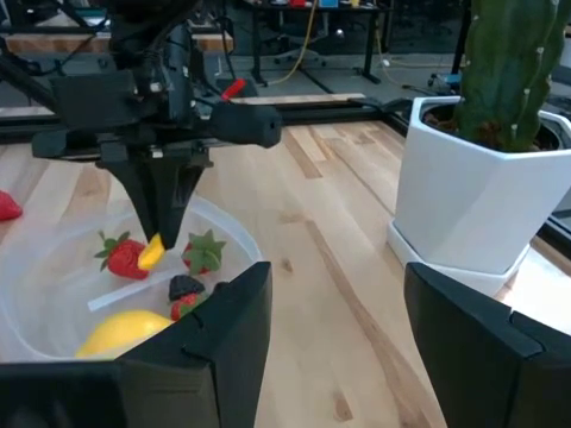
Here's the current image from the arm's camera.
Input: what is distance of the spot at (x=223, y=294) to the camera
I need it in centimetres.
Output: 8.4
Input: what is distance of the spot at (x=447, y=76) to the camera
I need it in centimetres.
Output: 361.0
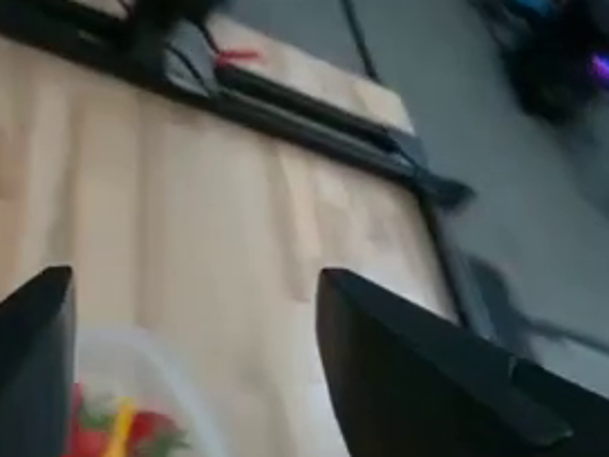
Input: what is distance of the spot at (x=25, y=198) to the camera
I need it in centimetres.
Output: 52.5
Input: what is distance of the spot at (x=30, y=77) to the camera
I need it in centimetres.
Output: 60.1
